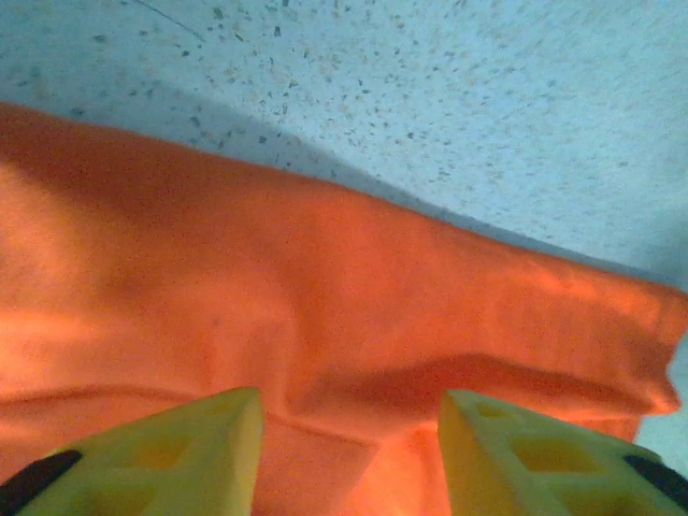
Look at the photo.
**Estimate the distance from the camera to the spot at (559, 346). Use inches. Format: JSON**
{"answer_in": 11.8}

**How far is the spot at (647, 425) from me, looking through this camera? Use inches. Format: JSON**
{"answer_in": 17.5}

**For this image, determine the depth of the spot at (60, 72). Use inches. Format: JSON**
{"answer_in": 5.0}

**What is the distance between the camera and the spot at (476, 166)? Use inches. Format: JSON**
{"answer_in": 8.9}

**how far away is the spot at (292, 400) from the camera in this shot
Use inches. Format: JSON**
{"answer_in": 6.5}

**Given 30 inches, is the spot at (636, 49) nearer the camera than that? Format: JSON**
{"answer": true}

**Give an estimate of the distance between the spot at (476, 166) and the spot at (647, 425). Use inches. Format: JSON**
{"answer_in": 16.0}

